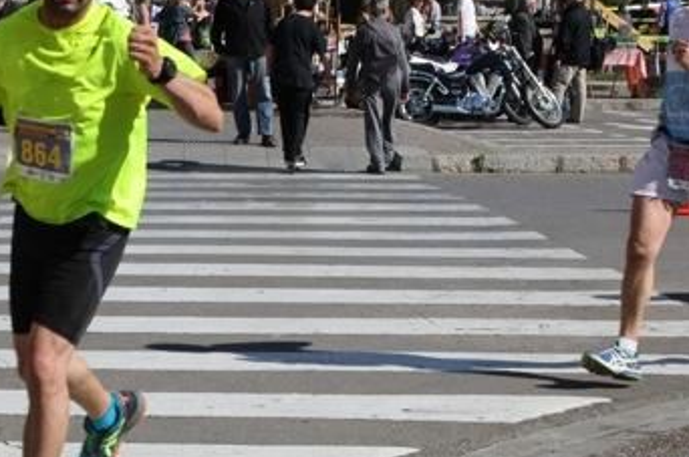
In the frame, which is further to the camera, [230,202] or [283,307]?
[230,202]

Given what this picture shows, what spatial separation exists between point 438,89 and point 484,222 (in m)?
12.2

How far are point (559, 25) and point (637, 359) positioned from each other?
1926 centimetres

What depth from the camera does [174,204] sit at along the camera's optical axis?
1829cm

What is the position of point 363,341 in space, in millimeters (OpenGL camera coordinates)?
(101, -594, -11053)

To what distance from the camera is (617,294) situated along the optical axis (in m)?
12.9

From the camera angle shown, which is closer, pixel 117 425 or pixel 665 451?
pixel 117 425

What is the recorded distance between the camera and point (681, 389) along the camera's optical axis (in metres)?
10.0

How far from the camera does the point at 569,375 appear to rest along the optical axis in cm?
1027

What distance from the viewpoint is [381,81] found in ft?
70.0

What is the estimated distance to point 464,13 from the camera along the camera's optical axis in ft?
118

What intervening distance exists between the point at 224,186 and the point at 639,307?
34.7 ft

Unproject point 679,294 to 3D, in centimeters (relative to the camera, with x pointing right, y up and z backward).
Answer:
(205, -41, -1300)

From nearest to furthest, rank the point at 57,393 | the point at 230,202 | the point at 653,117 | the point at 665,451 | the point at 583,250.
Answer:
the point at 57,393 < the point at 665,451 < the point at 583,250 < the point at 230,202 < the point at 653,117

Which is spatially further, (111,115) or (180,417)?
(180,417)

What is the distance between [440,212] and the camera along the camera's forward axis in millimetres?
17862

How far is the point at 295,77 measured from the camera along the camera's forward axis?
70.7 ft

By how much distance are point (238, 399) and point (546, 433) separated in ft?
4.74

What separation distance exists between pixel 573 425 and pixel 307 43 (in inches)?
515

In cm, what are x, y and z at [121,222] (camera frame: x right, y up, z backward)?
(-69, 2, -648)

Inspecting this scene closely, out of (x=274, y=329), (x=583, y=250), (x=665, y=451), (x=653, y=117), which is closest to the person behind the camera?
(x=665, y=451)

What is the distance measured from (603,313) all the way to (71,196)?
20.6ft

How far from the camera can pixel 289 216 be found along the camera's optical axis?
679 inches
